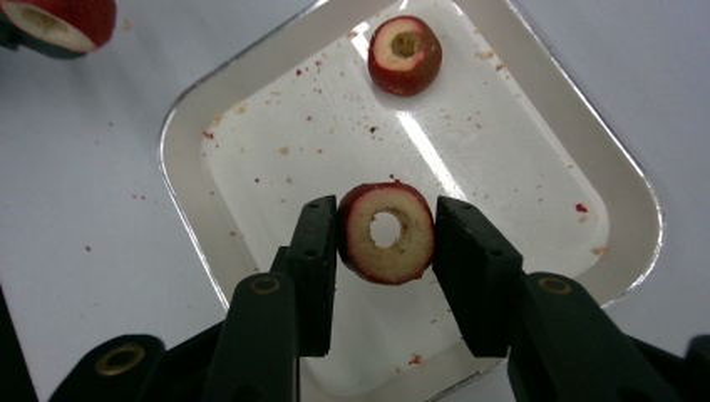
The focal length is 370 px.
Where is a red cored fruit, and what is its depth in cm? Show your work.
Position in the image: (392, 263)
Opposite edges: (382, 182), (389, 284)
Span in pixels = sqrt((389 - 382)^2 + (284 - 182)^2) = 102 px
Actual span ≈ 2.4 cm
Distance from the camera = focal length * actual span / span in pixels = 370 * 2.4 / 102 = 8.7 cm
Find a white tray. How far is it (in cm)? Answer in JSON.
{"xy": [285, 131], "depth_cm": 15.9}
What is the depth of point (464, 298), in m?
0.078
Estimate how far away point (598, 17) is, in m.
0.146
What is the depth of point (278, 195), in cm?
15.6
